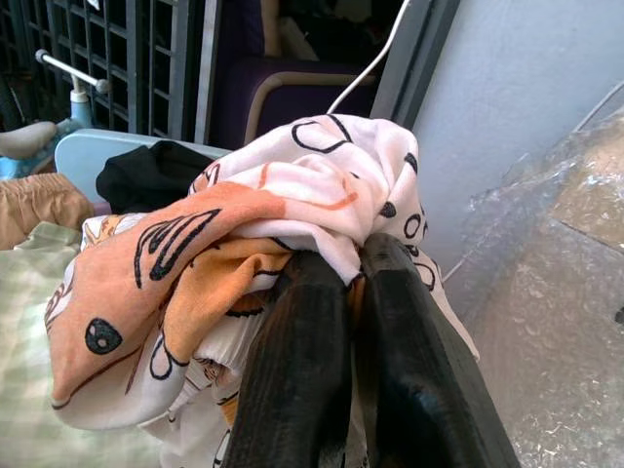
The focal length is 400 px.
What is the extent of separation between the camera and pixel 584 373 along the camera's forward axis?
0.224 meters

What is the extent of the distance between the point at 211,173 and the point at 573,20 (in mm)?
746

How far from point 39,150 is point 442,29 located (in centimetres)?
116.3

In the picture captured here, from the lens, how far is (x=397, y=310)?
0.213 feet

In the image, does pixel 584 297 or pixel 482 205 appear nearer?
pixel 584 297

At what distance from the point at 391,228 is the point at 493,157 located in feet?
2.521

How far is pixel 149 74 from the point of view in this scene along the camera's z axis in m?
1.255

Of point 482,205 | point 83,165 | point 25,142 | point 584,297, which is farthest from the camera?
point 25,142

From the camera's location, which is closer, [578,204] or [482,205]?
[578,204]

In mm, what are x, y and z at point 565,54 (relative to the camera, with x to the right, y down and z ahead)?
(421, -294, 654)

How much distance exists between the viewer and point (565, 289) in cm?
22.9

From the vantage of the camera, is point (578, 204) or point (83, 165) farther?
point (83, 165)

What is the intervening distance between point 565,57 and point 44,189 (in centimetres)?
78.1

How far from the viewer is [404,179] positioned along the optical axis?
0.101 metres

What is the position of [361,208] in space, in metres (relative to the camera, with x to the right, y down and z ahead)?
(0.011, -0.005, 0.089)

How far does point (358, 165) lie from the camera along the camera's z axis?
10.4 cm

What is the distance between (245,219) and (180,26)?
1.270 m

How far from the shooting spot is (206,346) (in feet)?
0.277

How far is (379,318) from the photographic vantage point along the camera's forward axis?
0.065m

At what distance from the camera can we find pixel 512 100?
72.5 centimetres

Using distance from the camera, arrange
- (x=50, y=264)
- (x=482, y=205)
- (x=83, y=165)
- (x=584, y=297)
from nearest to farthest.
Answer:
(x=584, y=297)
(x=482, y=205)
(x=50, y=264)
(x=83, y=165)

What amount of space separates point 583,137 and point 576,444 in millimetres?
181

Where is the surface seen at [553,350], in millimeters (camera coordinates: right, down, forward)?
(143, 71, 235)
